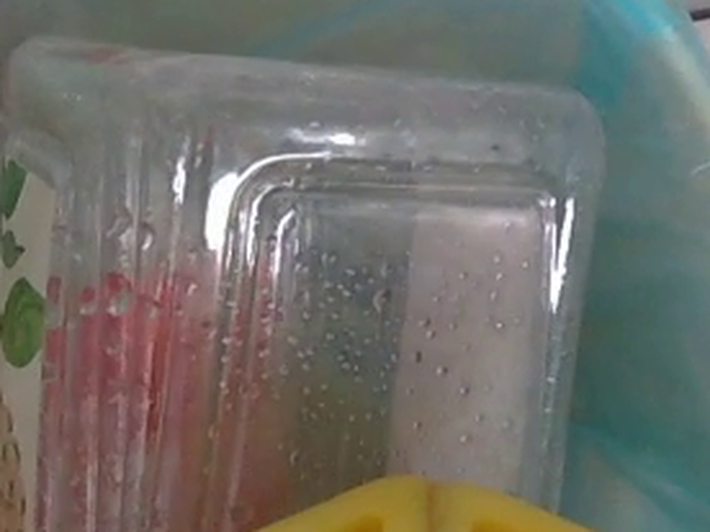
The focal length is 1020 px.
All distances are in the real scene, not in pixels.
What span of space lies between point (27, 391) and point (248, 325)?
2.5cm

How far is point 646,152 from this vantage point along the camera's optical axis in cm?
11.7

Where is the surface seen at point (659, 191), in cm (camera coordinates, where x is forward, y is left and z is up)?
(11.6, -3.5, 0.9)

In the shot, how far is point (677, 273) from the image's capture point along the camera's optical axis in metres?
0.113

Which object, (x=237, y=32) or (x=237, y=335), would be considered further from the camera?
(x=237, y=32)

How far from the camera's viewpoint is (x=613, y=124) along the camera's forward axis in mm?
121

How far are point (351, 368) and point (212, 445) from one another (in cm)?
1.6

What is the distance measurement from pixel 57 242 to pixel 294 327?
0.082 feet

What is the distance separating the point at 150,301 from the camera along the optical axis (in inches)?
4.02

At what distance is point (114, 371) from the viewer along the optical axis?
103 mm

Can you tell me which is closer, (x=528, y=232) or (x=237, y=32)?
(x=528, y=232)

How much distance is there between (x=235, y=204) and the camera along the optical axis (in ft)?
0.334

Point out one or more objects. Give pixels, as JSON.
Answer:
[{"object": "square-sided clear bottle", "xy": [294, 289]}]

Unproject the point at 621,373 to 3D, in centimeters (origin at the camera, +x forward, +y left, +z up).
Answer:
(12.1, -3.2, -1.3)

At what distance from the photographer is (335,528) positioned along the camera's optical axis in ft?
0.273

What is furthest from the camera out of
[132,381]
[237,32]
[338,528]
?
[237,32]

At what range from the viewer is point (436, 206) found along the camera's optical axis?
105 mm

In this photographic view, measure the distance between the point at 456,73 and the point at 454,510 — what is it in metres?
0.076
